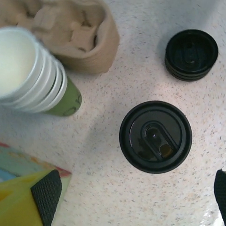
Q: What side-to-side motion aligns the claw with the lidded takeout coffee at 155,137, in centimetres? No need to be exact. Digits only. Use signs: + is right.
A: 2
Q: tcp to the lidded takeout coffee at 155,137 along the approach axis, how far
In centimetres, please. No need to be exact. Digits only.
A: 11
